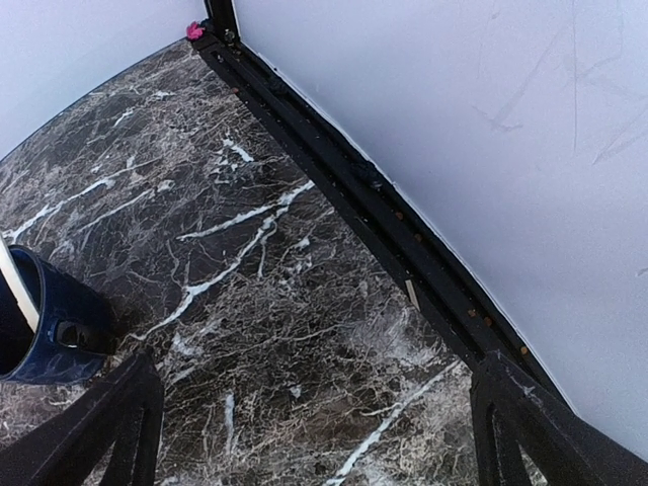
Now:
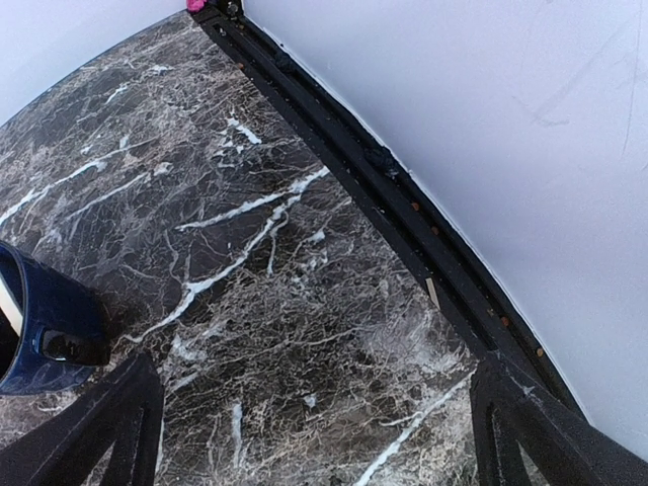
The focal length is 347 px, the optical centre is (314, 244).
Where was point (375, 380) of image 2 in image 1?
[355, 372]
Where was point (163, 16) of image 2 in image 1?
[165, 45]
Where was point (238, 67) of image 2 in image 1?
[233, 91]
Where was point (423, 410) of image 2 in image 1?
[402, 401]
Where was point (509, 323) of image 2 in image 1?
[492, 323]
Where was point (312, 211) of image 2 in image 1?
[298, 220]
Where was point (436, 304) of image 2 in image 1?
[415, 303]
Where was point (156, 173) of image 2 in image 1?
[159, 190]
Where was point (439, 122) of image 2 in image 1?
[414, 135]
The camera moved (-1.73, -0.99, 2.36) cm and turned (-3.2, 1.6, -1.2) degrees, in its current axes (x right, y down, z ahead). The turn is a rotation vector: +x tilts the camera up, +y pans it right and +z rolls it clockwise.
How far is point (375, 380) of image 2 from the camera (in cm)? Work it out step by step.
Match in image 1: (355, 372)
Lens distortion: too large to triangulate
Estimated depth: about 19.9 cm
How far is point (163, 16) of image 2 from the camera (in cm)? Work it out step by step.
Match in image 1: (165, 45)
Lens distortion: too large to triangulate
Estimated depth: about 35.1 cm
